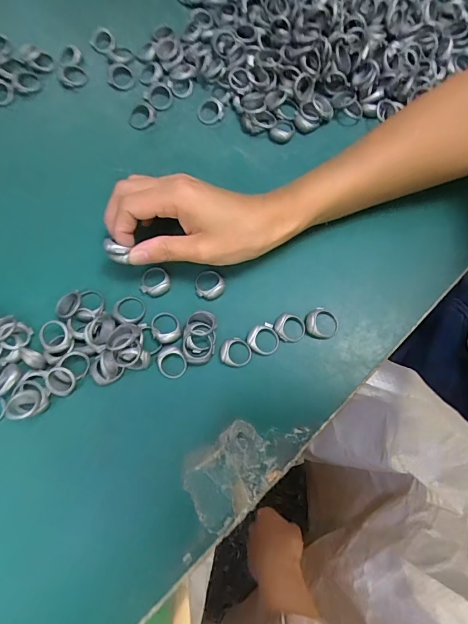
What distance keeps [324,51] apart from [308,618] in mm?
499

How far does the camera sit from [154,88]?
351mm

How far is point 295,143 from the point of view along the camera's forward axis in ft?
1.10

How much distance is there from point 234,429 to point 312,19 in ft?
1.18

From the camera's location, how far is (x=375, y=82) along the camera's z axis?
0.33 m

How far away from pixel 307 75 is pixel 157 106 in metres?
0.14

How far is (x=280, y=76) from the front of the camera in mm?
343

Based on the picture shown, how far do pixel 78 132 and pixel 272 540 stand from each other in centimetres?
44.6

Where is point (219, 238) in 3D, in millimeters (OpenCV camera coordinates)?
(-10, -51, 262)

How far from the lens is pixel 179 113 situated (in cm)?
34.6

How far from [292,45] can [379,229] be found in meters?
0.18

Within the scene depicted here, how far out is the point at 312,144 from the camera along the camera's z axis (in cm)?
33.7

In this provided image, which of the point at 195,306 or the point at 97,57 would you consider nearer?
the point at 195,306

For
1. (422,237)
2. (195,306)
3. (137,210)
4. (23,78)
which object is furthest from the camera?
(23,78)

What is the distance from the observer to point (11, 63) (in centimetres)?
36.3

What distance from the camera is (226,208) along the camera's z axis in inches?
10.39

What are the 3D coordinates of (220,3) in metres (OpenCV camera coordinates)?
(-0.013, -0.308, 0.379)

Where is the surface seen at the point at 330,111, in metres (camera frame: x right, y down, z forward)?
(0.085, -0.176, 0.333)

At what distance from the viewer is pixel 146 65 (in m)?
0.36

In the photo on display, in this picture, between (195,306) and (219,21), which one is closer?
(195,306)

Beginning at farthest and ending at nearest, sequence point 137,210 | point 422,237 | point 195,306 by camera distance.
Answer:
point 422,237 → point 195,306 → point 137,210

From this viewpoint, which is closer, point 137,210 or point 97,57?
point 137,210
